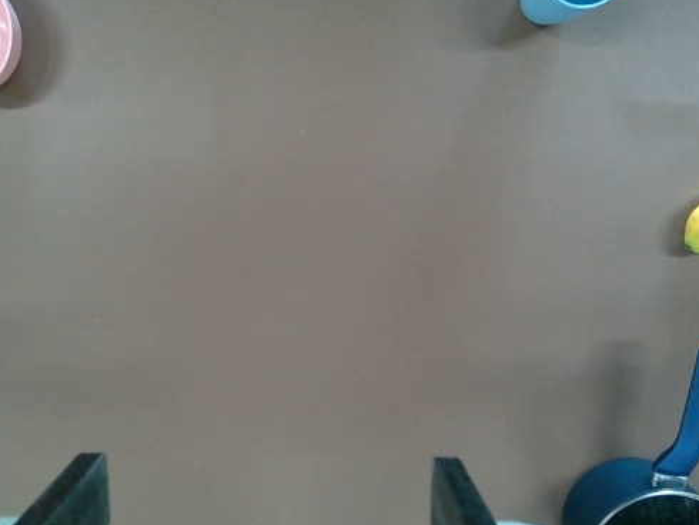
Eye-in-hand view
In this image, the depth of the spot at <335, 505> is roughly 70 centimetres.
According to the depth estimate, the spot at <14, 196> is 63 centimetres from the camera.
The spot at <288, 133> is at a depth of 62 centimetres.
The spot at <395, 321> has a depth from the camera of 66 centimetres.
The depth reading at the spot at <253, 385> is 67 centimetres.
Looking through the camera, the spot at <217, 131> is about 62 centimetres away.
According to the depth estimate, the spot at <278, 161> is 63 centimetres from the camera.
